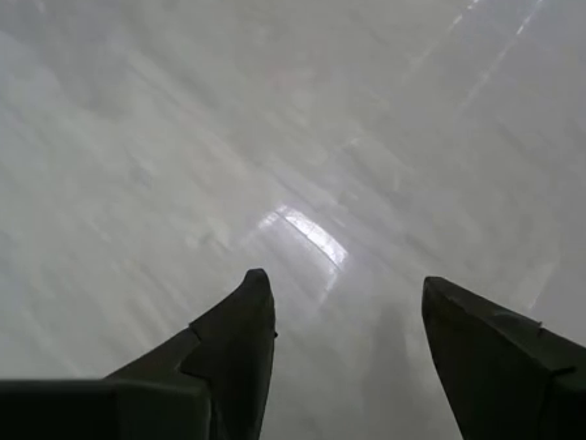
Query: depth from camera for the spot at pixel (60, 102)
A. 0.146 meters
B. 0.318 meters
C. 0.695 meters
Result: A.
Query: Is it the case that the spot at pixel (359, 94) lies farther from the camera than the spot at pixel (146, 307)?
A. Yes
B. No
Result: A.
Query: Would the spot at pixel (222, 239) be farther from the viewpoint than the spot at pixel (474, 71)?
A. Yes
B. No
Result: B.
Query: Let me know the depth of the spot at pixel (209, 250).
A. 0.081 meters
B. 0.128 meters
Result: B.
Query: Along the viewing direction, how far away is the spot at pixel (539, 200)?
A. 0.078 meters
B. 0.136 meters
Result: B.
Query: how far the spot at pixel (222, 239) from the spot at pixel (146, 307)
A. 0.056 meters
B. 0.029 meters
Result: B.
